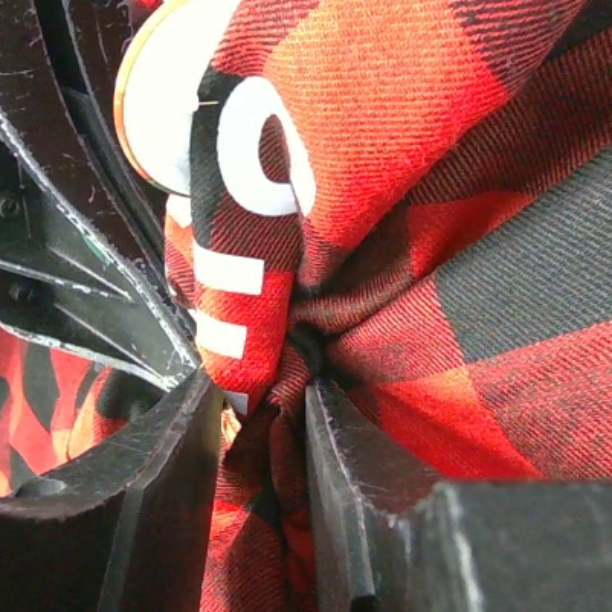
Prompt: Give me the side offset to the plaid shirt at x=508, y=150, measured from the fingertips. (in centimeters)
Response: It comes to 4.6 centimeters to the right.

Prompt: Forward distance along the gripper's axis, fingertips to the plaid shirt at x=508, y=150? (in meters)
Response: Looks like 0.008 meters.

